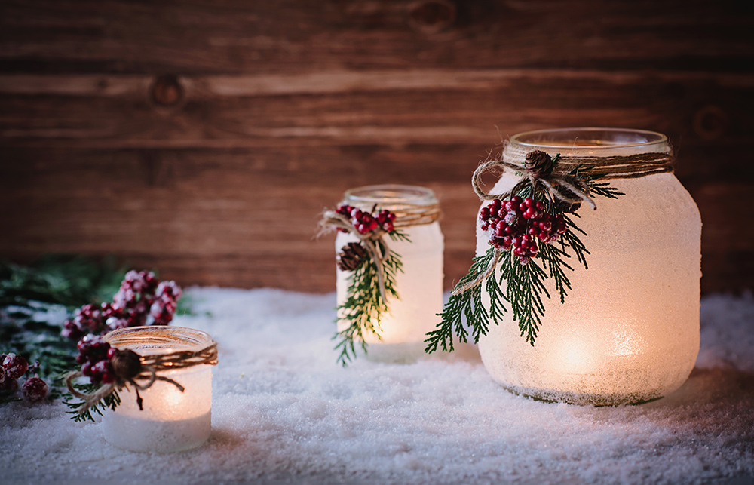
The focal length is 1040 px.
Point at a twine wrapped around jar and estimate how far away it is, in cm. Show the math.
Location: (143, 363)
Edge pixels: (68, 389), (213, 341)
Size in the image = sqrt((213 - 68)^2 + (389 - 341)^2) = 153 px
True size: about 8.6 cm
Distance from the camera = focal length * true size / size in the image = 1040 * 8.6 / 153 = 58.5 cm
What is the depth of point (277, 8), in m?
0.91
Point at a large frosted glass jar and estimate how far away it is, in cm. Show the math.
Location: (614, 291)
Edge pixels: (590, 402), (639, 130)
Size in the image = sqrt((639 - 590)^2 + (402 - 130)^2) = 276 px
True size: about 16.9 cm
Distance from the camera = focal length * true size / size in the image = 1040 * 16.9 / 276 = 63.7 cm
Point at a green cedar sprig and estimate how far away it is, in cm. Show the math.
Location: (516, 277)
Edge pixels: (426, 351), (610, 185)
Size in the image = sqrt((610 - 426)^2 + (351 - 185)^2) = 248 px
True size: about 15.0 cm
Distance from the camera = focal length * true size / size in the image = 1040 * 15.0 / 248 = 62.9 cm
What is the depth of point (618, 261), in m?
0.63
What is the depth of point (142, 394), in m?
0.59
